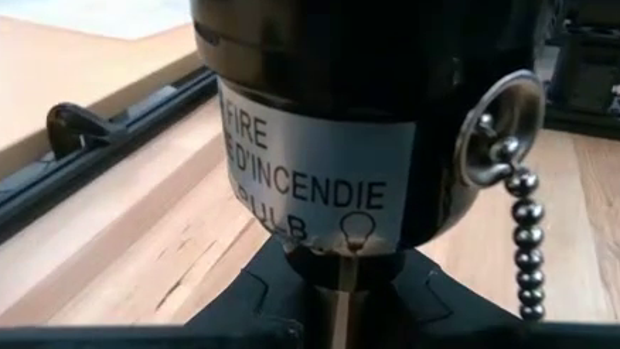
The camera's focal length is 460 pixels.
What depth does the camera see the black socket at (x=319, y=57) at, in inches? 2.1 inches.
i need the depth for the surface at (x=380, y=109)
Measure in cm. 5.5 centimetres.
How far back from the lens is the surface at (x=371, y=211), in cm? 6.2 centimetres.
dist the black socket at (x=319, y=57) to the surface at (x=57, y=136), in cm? 32.6 centimetres.
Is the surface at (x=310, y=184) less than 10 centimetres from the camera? Yes.
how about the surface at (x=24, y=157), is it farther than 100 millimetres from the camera Yes.
